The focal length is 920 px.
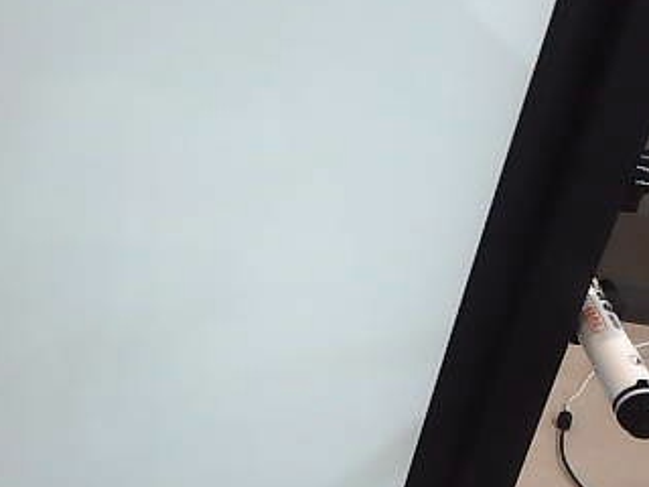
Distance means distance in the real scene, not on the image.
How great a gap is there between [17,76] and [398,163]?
0.422 feet

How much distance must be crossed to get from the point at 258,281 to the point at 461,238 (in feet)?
0.24

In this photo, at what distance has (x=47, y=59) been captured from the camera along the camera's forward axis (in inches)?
11.67

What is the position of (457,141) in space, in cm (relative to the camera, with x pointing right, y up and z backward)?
(4.4, 3.4, -30.9)

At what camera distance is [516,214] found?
12.22 inches

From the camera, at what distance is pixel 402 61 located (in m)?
0.30

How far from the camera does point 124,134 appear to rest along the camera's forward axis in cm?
30.7

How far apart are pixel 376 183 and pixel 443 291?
4.8cm

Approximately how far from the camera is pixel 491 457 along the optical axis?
34.2 centimetres

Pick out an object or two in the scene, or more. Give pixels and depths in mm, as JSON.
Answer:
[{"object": "pen", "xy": [623, 376], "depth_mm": 294}]

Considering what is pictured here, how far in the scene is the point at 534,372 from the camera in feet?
1.07

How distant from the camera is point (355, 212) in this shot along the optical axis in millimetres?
320

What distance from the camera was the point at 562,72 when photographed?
0.29 m

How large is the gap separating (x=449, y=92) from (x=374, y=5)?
37 millimetres

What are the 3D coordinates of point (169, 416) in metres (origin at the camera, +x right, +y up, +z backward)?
(-0.060, -0.068, -0.356)
